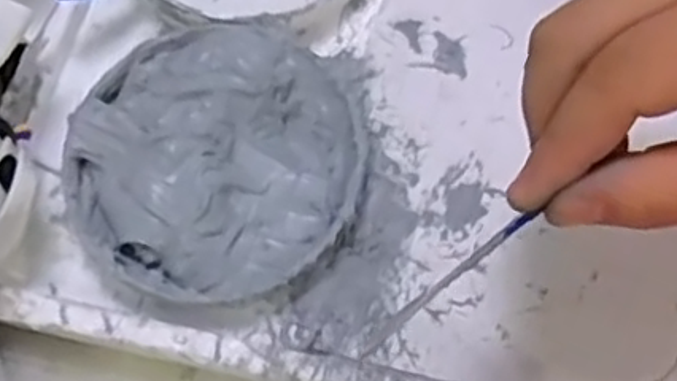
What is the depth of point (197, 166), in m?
0.32
